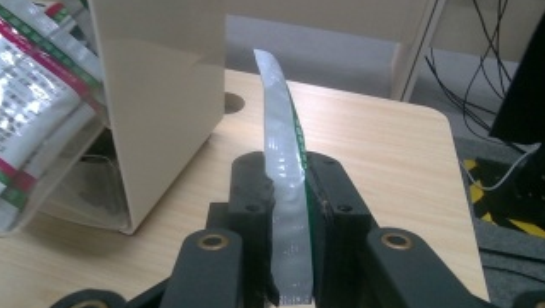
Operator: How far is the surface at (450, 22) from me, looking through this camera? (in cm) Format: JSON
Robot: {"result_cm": 135.2}
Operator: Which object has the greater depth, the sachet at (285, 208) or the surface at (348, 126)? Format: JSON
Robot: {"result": "surface at (348, 126)"}
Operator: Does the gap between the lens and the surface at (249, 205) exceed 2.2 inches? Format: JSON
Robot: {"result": true}
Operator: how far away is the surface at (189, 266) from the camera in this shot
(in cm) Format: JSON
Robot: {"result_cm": 6.2}
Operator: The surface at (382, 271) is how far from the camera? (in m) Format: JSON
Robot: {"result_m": 0.065}
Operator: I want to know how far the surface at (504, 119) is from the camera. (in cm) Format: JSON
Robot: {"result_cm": 121.6}
